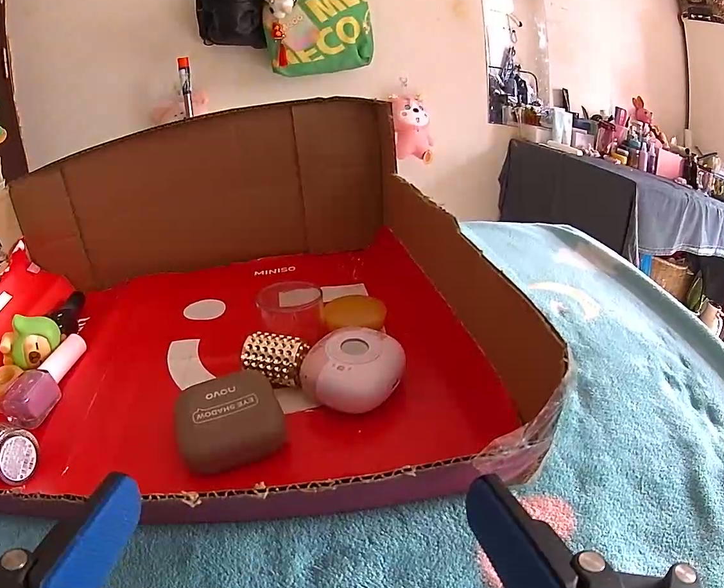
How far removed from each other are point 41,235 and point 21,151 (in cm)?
127.5

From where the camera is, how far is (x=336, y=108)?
0.971 feet

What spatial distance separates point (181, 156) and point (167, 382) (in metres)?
0.194

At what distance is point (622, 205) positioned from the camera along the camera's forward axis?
0.874 meters

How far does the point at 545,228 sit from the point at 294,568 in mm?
465

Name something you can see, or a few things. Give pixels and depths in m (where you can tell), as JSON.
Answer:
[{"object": "mirror", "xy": [514, 27]}, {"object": "green tote bag", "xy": [325, 27], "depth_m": 0.983}, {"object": "cloth-covered dresser", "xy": [688, 208]}]

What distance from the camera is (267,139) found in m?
0.299

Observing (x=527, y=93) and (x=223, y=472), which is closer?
(x=223, y=472)

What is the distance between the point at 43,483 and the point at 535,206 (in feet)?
4.797

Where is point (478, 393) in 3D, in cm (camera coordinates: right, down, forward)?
(5.3, 4.2, 16.6)

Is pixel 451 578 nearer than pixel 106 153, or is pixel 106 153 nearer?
pixel 451 578

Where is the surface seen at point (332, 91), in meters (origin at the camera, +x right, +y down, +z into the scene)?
(-0.076, -0.697, 1.218)

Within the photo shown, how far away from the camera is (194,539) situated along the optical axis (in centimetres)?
11.9

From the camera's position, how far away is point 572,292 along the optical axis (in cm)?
30.6

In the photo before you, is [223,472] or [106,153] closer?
[223,472]

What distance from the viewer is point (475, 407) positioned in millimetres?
164

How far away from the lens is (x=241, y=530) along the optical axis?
0.125 metres

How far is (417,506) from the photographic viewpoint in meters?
0.138
